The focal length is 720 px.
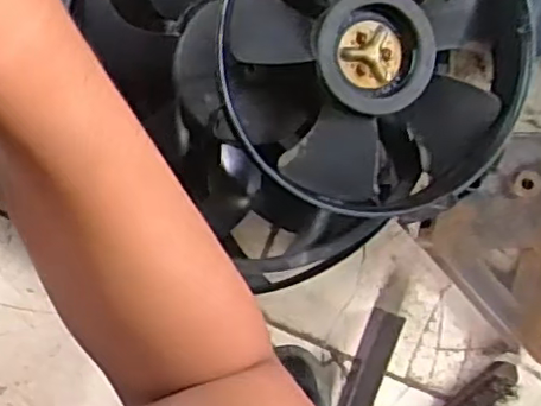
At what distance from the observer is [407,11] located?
70.2cm

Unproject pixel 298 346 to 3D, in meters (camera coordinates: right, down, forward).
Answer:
(0.028, 0.155, 0.778)

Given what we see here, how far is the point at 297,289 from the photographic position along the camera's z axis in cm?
79.6

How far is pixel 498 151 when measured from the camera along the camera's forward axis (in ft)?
2.422

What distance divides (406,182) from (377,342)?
6.75 inches

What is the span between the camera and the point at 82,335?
0.369m

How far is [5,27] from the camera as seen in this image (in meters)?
0.238

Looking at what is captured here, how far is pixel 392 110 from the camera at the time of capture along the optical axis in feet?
2.338

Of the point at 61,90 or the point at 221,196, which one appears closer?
the point at 61,90

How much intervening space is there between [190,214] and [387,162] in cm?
42.8

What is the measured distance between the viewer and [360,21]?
2.312 ft

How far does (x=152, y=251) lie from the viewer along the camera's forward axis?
324 mm

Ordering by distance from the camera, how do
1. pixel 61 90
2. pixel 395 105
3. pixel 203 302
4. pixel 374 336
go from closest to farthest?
pixel 61 90 < pixel 203 302 < pixel 395 105 < pixel 374 336

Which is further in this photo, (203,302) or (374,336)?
(374,336)

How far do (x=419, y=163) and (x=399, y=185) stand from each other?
0.029 meters

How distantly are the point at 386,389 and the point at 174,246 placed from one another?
1.722 ft

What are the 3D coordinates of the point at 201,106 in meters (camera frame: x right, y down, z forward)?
(-0.069, -0.093, 0.704)

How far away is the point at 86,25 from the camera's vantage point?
688 millimetres

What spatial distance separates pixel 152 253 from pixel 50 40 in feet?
0.363

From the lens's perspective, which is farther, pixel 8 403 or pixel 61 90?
pixel 8 403

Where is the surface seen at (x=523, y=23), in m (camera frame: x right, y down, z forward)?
(0.226, -0.162, 0.732)

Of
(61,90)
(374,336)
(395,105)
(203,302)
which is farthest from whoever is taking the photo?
(374,336)

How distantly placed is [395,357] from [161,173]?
542 millimetres
